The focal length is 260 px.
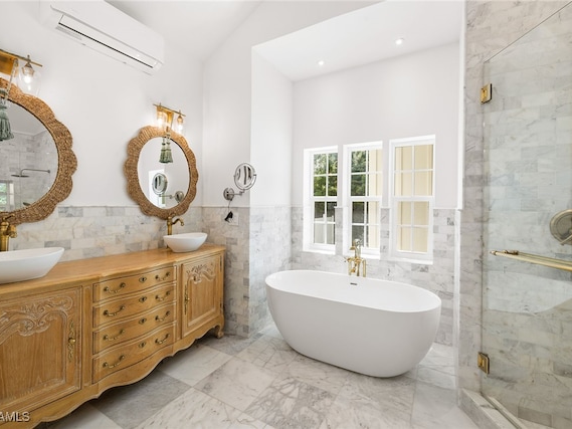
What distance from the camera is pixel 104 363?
5.37 feet

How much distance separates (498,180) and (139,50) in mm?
2926

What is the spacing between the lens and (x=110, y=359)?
167 centimetres

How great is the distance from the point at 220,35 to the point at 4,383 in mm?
3257

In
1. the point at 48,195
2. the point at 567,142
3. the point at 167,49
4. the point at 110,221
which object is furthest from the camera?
the point at 167,49

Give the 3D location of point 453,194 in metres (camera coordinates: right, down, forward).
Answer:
(1.67, -0.20, 2.63)

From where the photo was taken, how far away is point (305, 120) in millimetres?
3412

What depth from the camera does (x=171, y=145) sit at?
107 inches

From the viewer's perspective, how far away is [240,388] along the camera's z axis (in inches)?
76.8

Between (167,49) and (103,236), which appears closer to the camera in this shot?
(103,236)

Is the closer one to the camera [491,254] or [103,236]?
[491,254]

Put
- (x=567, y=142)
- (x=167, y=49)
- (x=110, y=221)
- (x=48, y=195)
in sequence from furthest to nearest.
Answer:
(x=167, y=49), (x=110, y=221), (x=48, y=195), (x=567, y=142)

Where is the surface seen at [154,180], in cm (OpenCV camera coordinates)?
(-130, -34, 256)

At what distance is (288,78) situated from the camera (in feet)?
11.1

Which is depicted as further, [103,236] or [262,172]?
[262,172]

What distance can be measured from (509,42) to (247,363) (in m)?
3.02

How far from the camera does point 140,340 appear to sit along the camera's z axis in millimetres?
1845

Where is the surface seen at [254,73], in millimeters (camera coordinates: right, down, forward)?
(-334, -1501, 2782)

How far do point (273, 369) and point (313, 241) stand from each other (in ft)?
5.68

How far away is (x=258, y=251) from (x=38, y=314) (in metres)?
1.82

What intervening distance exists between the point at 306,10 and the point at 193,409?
338cm

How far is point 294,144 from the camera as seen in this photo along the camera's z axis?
3492 millimetres

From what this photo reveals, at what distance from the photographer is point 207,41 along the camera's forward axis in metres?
2.84
